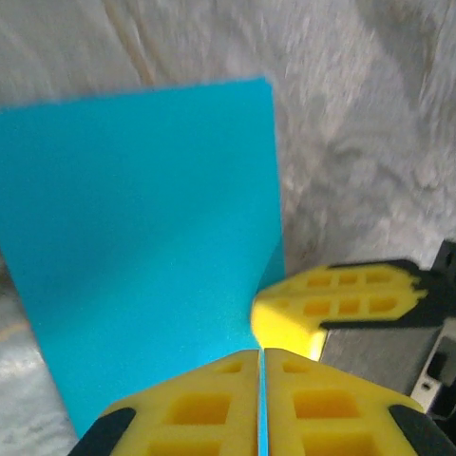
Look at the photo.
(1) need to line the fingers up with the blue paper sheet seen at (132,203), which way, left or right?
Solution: Left.
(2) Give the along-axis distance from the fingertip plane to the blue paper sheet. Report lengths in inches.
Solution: Approx. 1.5 inches.
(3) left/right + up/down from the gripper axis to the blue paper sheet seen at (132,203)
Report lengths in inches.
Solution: Left: 1.5 inches and up: 1.2 inches.
